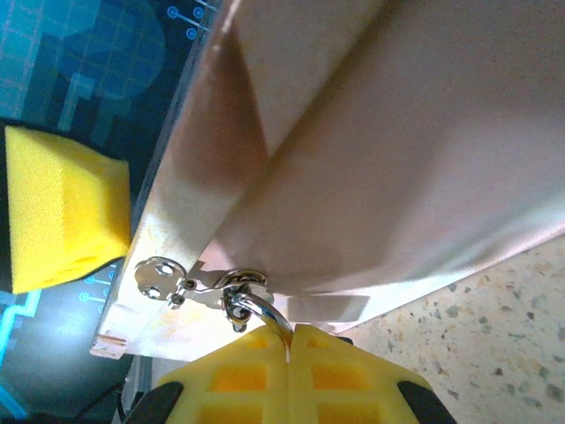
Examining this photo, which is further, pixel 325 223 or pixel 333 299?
pixel 333 299

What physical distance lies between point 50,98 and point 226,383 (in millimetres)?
657

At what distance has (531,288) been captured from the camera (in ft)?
0.265

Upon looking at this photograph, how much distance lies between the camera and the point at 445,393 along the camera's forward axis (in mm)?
92

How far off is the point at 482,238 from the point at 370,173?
1.47 inches

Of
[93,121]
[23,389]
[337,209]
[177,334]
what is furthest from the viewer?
[23,389]

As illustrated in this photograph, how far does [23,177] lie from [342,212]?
0.102m

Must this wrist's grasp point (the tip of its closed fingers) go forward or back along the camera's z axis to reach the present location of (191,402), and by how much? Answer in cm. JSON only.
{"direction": "back", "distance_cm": 3.4}

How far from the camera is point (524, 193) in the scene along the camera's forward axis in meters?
0.066

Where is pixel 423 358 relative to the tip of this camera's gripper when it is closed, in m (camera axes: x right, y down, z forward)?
(0.040, 0.008, 0.008)

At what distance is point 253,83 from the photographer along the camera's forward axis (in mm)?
46

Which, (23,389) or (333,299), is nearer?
(333,299)

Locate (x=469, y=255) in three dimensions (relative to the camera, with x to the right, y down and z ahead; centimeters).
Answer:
(4.7, 1.0, 8.7)

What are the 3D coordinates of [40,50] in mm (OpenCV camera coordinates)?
(-387, -262, 543)

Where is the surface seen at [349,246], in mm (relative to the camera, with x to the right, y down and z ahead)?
(15, 7, 81)

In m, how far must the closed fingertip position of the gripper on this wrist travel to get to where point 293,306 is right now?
0.017

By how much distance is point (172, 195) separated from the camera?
0.063m

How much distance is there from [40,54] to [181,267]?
0.646 metres

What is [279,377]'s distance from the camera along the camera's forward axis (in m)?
0.066

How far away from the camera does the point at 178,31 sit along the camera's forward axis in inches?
23.62

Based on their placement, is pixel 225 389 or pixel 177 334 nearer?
pixel 225 389

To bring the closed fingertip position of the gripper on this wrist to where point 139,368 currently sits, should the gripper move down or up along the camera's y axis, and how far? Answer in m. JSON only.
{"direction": "down", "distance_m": 0.224}

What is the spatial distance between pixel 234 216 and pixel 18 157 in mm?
87

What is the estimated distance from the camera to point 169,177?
6.0 centimetres

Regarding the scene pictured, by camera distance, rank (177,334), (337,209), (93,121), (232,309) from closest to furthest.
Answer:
1. (337,209)
2. (232,309)
3. (177,334)
4. (93,121)

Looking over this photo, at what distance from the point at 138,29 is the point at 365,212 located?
654 mm

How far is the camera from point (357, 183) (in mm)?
63
